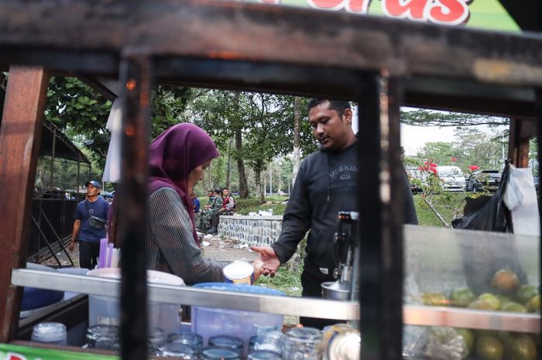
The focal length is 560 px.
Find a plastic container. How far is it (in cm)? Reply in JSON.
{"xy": [155, 310], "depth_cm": 133.7}
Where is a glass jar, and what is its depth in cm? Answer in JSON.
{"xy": [49, 333], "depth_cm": 125.6}
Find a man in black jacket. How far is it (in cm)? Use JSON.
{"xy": [322, 200], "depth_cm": 218.5}
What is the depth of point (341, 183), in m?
2.13
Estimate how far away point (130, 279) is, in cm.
65.2
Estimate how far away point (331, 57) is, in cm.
65.6
